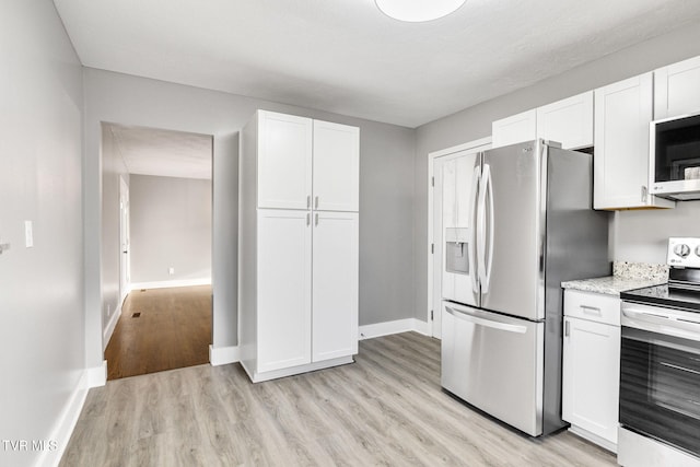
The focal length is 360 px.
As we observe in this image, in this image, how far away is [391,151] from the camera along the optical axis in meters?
4.38

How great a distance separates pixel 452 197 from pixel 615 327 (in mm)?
1288

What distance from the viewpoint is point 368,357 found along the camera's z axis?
3.59 m

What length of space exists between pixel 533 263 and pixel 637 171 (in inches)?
33.3

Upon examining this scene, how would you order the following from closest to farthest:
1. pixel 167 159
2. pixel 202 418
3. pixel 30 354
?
pixel 30 354
pixel 202 418
pixel 167 159

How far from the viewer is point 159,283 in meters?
8.01

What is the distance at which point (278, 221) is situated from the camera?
2.99m

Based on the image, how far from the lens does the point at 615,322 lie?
2.01m

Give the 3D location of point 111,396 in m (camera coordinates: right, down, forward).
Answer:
(-1.81, 1.23, 2.72)

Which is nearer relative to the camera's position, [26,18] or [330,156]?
[26,18]

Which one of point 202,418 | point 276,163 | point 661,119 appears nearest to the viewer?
point 661,119

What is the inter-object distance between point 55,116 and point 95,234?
116 centimetres

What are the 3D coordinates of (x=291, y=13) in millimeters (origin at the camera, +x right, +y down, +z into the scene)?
(-354, -1330, 2176)

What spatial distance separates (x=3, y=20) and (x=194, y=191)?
24.4 ft

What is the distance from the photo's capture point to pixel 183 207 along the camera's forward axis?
8.28 metres

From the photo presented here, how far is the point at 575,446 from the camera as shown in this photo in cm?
212

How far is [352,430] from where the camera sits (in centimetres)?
228

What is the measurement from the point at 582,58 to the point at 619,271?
5.21ft

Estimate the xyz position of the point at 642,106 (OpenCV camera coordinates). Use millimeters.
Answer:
(1761, -764, 2164)

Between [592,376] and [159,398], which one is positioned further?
[159,398]

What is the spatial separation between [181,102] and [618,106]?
3364 millimetres

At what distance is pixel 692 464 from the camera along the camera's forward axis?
1.65 meters
